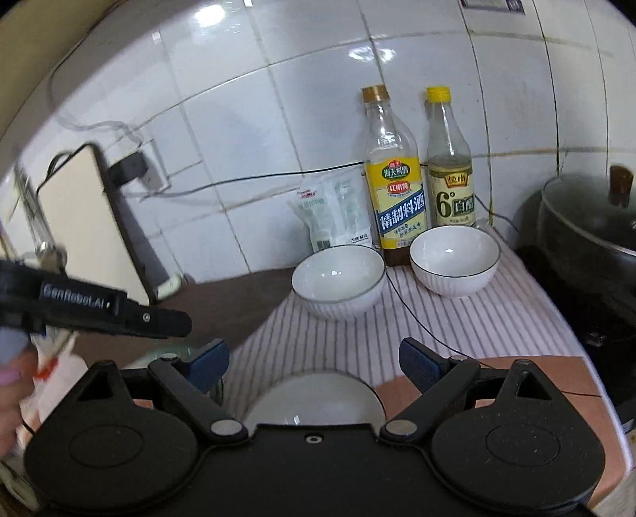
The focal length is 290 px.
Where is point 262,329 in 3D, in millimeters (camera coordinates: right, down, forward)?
(-74, 73, 405)

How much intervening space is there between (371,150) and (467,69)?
0.692ft

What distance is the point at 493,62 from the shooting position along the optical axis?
0.303 metres

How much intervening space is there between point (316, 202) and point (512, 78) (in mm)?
389

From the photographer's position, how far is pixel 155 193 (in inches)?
18.57

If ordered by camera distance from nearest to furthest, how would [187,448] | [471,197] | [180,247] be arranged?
1. [187,448]
2. [471,197]
3. [180,247]

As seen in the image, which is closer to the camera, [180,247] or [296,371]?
[296,371]

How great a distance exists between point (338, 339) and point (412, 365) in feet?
0.783

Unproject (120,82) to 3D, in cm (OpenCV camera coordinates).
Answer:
(-34.0, -33.7, 34.8)

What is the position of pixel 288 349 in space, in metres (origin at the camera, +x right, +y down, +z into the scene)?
(-0.034, 0.091, 0.360)

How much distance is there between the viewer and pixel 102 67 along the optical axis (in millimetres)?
327

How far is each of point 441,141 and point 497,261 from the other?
180 mm

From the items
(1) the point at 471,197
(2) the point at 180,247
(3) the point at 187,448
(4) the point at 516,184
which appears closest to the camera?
(3) the point at 187,448

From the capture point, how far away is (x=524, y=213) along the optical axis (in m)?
0.437

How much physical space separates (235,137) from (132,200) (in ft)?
0.805

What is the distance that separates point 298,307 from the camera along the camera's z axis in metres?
0.425

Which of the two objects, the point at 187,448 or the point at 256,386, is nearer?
the point at 187,448

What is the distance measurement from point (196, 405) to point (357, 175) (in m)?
0.424

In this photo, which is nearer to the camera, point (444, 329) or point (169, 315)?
point (169, 315)

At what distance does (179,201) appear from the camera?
48.1cm

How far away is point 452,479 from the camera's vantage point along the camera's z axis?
40 millimetres

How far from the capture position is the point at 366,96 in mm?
332

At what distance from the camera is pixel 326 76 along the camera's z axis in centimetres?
35.5
